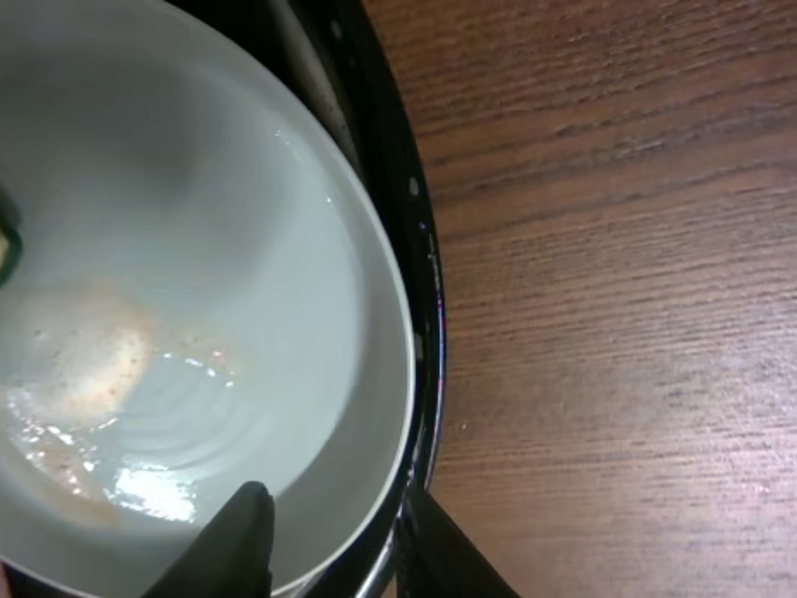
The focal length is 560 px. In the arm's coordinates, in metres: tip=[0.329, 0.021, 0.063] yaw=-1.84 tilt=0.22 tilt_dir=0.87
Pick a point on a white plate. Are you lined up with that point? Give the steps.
White plate: pixel (203, 232)
Where the gripper would land: (376, 358)
Offset right in the picture ≈ -0.051 m
Offset up in the picture ≈ 0.032 m
Picture right, in the arm's axes = (cos(yaw), sin(yaw)) = (cos(-1.84), sin(-1.84)) = (-0.266, -0.964)
Picture up, in the arm's axes = (-sin(yaw), cos(yaw)) = (0.964, -0.266)
Move = offset right · picture right + offset up · picture up = -0.051 · (-0.266, -0.964) + 0.032 · (0.964, -0.266) = (0.044, 0.041) m
Target = tip + move = (0.329, 0.021) + (0.044, 0.041) = (0.373, 0.062) m
Distance to move = √(0.044² + 0.041²) = 0.060 m
Lined up (within 0.02 m)? 0.060 ≥ 0.02, so no
